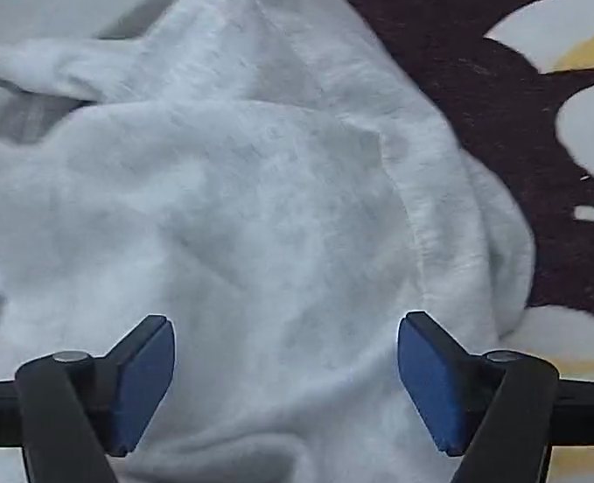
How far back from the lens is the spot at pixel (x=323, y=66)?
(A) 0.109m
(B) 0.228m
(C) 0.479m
B
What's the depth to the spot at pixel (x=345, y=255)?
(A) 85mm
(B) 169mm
B
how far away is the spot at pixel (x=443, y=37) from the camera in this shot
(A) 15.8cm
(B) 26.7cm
B
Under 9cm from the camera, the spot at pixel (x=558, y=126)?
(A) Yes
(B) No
B
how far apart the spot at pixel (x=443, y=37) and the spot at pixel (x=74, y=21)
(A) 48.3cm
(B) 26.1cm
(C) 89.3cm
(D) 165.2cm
B
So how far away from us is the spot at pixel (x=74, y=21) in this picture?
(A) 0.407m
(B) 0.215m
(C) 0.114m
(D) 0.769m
A
